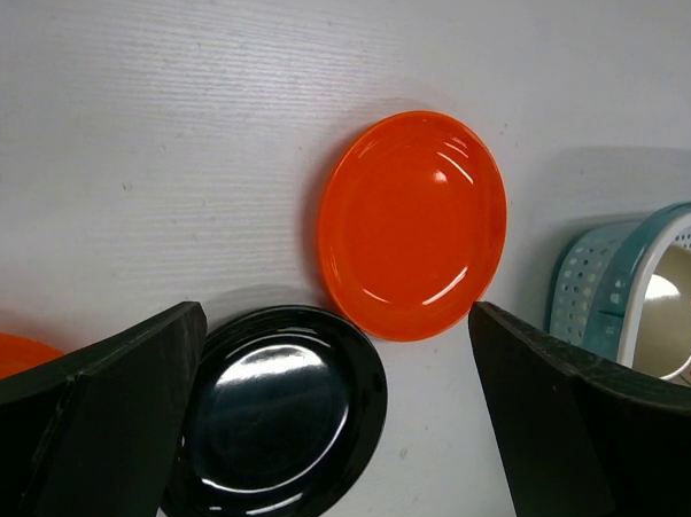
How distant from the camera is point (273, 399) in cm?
27.3

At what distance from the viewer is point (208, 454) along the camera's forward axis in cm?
25.8

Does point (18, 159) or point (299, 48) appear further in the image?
point (299, 48)

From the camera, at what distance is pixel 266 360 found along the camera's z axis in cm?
26.6

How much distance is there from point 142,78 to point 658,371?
48.4 cm

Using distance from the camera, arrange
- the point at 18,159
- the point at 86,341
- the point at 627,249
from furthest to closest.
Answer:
the point at 627,249 → the point at 86,341 → the point at 18,159

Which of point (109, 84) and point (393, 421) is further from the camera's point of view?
point (393, 421)

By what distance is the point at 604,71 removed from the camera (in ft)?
1.235

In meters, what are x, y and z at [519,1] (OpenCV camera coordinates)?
(0.126, -0.186, 0.322)

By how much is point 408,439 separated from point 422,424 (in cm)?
1.6

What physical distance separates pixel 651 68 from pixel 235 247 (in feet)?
1.352

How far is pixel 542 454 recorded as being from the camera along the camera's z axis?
9.5 centimetres

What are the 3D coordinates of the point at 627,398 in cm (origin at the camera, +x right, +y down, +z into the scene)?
(4.3, 2.2, 6.7)

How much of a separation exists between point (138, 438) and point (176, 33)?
0.198 m

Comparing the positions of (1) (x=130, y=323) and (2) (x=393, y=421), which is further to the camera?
(2) (x=393, y=421)

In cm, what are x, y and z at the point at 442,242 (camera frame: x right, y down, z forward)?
(6.9, -1.1, 31.7)

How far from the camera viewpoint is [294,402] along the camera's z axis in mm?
280

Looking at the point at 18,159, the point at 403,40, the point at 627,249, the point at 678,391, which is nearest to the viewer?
the point at 678,391

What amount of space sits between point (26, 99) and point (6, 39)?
0.080 ft

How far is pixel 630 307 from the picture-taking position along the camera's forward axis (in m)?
0.297

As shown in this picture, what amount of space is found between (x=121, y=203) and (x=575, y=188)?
35.0cm

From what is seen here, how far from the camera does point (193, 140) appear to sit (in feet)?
0.773

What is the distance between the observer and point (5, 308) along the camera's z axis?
20.9 cm
